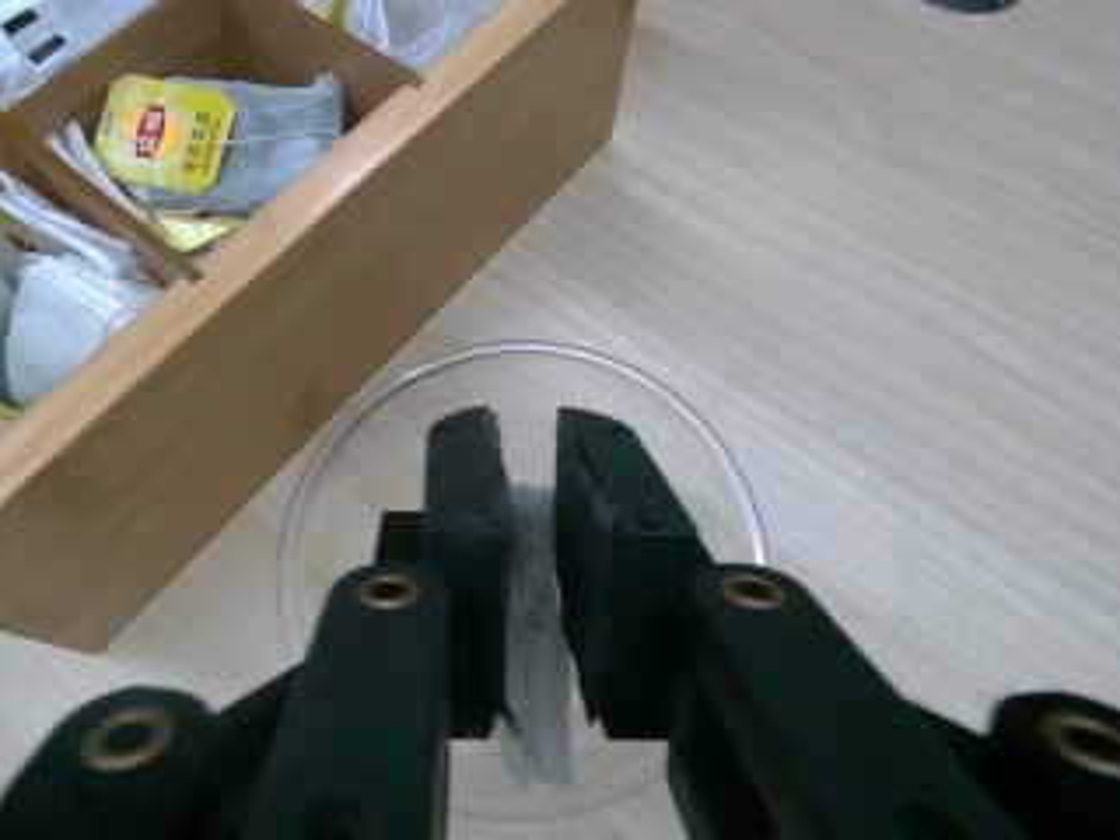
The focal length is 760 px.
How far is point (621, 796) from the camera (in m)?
0.178
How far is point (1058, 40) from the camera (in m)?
0.276
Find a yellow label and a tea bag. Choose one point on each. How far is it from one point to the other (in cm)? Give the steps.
Yellow label: pixel (166, 120), depth ≈ 19.1 cm
Tea bag: pixel (292, 117), depth ≈ 19.0 cm
Difference across the image ≈ 3.2 cm
Depth difference = 19.1 − 19.0 = 0.1 cm
Straight-line distance = √(difference across the image² + depth difference²) = √(3.2² + 0.1²) = 3.2 cm
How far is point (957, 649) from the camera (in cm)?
18.9
